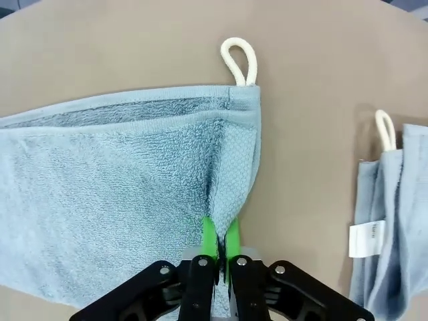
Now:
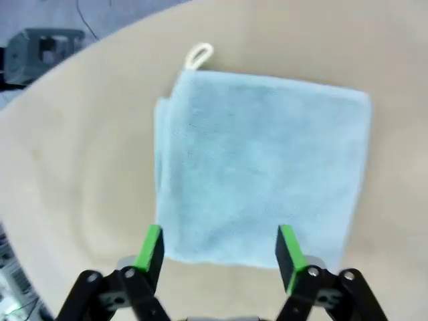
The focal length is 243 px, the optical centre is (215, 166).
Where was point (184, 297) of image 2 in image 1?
out of view
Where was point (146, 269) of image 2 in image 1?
on the gripper
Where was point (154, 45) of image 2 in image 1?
out of view
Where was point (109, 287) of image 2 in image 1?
on the gripper
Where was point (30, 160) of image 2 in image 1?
out of view
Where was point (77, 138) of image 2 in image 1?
out of view
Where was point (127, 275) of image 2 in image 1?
on the gripper
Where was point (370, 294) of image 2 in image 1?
on the gripper
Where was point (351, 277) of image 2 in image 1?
on the gripper
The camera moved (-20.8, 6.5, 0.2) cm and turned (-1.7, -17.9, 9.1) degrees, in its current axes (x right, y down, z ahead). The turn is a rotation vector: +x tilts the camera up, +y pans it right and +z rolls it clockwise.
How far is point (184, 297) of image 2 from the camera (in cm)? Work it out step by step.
Same point in image 1: out of view, so can't triangulate
Depth by eye ~ 29.9 cm
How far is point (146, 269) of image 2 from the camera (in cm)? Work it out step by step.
Same point in image 1: it moves with the camera, so can't triangulate
Depth by eye ~ 10.6 cm
